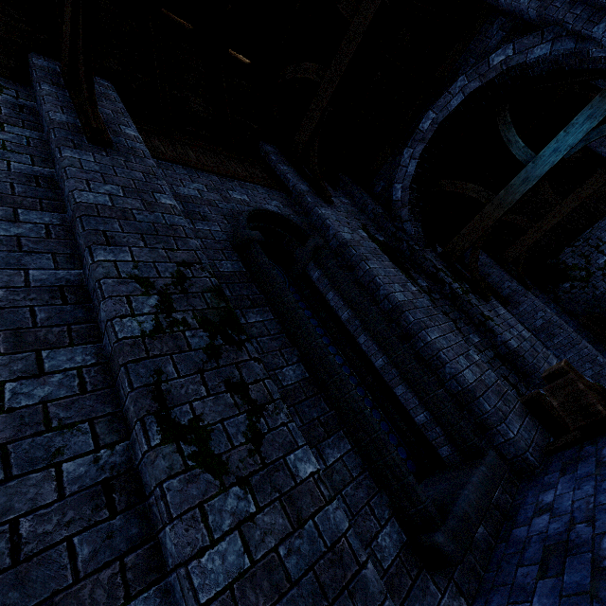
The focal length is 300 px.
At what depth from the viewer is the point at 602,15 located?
16.3 feet

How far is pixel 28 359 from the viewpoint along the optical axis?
190 centimetres

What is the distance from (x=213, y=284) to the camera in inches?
110

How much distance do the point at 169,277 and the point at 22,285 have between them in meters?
0.97

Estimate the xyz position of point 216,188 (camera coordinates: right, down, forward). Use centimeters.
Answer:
(-136, -179, 475)

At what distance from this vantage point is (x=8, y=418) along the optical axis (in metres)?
1.66

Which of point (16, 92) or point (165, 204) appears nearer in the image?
point (165, 204)

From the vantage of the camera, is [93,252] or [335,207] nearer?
[93,252]

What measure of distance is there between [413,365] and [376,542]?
1933 millimetres

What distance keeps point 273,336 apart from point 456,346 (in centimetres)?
310

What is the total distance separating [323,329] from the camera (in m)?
4.45

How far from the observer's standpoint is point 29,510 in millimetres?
1472

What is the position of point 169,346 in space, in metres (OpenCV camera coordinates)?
(-0.94, 0.30, 2.13)

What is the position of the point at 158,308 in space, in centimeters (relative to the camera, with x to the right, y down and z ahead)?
(-110, 4, 230)

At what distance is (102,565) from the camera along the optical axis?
4.83ft

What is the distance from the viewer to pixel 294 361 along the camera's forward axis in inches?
121

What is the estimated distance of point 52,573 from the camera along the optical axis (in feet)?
4.52

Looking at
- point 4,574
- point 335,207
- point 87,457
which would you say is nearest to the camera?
point 4,574

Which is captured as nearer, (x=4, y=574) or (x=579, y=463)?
(x=4, y=574)

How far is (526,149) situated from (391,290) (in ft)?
16.7

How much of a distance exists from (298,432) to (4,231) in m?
2.79

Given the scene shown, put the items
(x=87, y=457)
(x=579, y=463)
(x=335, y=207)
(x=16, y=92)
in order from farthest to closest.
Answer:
(x=335, y=207) → (x=16, y=92) → (x=579, y=463) → (x=87, y=457)

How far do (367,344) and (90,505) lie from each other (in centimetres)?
318
